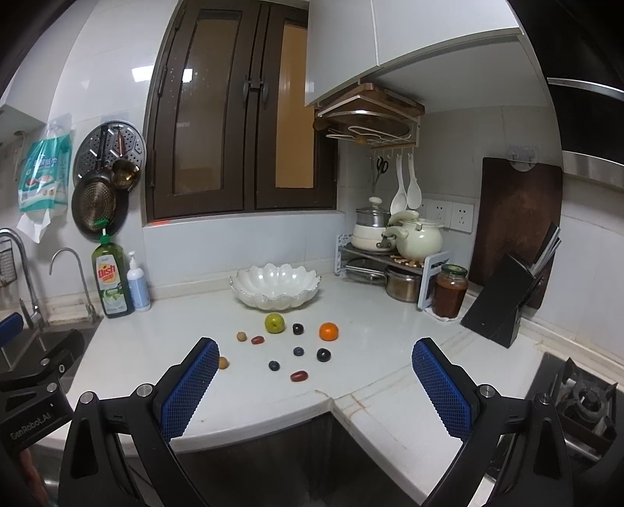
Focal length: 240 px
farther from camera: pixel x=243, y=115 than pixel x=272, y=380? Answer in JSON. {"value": true}
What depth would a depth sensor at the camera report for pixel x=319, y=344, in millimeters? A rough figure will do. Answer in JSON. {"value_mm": 531}
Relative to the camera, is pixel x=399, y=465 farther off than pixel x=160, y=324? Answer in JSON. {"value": false}
